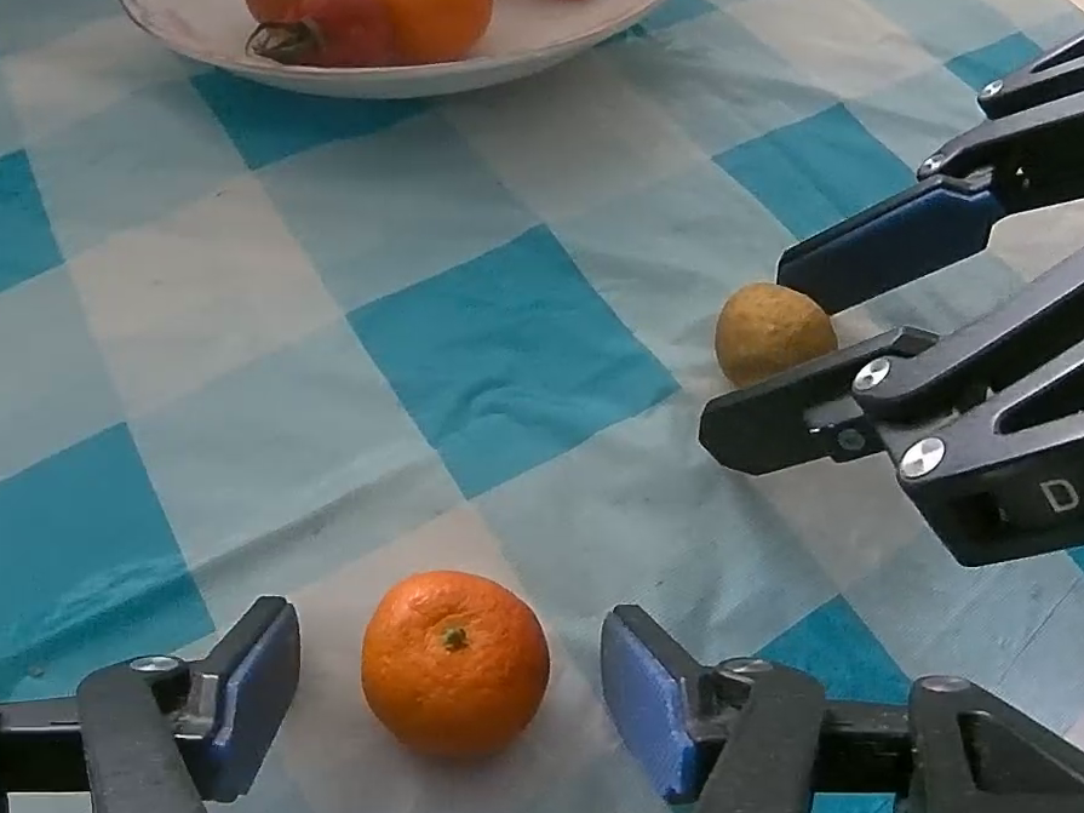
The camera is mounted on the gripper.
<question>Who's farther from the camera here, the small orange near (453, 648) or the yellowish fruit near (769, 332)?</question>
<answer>I think the yellowish fruit.</answer>
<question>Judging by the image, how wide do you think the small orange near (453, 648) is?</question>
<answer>I'd estimate 0.030 m.</answer>
